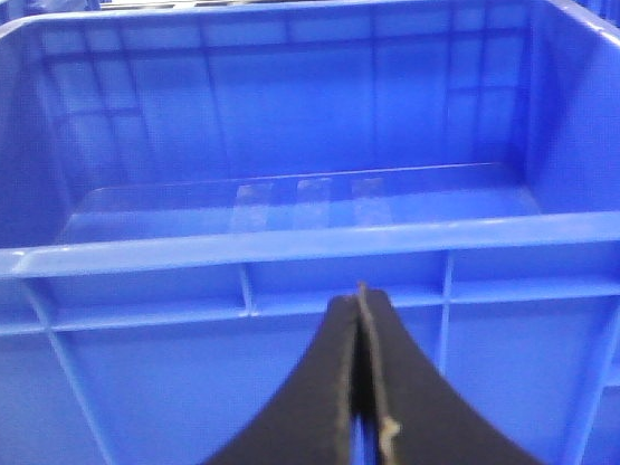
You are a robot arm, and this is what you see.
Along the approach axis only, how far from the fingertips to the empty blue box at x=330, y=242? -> Approx. 5.2 cm.
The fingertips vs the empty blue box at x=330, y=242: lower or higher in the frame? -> Lower.
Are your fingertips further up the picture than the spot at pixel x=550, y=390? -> Yes.
